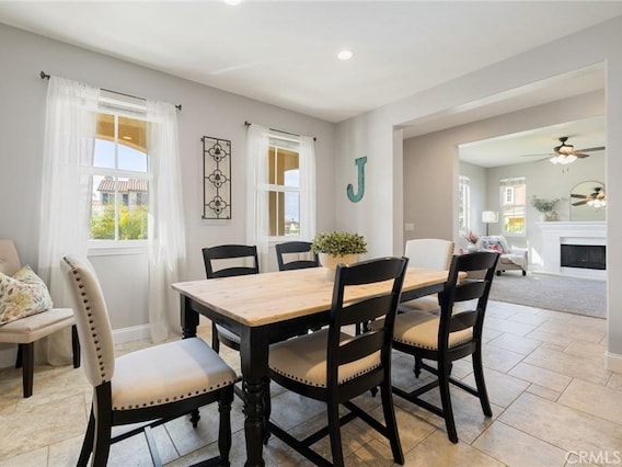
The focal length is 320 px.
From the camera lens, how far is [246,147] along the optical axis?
3899 mm

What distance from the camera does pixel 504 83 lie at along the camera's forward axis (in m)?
3.12

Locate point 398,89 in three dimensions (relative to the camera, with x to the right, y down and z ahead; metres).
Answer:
(1.01, -1.67, 3.75)

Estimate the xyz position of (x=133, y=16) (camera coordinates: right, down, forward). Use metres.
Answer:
(-1.34, -1.62, 2.40)

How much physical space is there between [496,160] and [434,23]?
6620mm

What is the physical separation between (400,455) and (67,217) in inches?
117

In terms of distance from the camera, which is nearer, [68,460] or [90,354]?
[90,354]

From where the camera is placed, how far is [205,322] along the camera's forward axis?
362 cm

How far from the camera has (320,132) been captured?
478cm

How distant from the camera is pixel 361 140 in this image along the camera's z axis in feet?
15.0

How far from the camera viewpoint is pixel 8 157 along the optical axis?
2510 mm

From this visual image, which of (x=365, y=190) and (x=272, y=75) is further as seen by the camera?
(x=365, y=190)

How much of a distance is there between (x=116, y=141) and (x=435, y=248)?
10.1ft

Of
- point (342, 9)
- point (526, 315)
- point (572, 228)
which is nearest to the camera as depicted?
point (342, 9)

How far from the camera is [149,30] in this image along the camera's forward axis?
256 cm

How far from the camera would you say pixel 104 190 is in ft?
9.84

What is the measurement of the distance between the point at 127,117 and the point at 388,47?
8.32ft

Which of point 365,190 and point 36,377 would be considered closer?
point 36,377

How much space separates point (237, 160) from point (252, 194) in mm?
437

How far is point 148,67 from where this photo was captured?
3174 millimetres

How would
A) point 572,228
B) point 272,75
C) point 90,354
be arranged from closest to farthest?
point 90,354 < point 272,75 < point 572,228

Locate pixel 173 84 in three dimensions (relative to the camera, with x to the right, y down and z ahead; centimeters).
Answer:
(-144, -156, 336)

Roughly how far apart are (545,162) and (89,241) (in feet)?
30.9
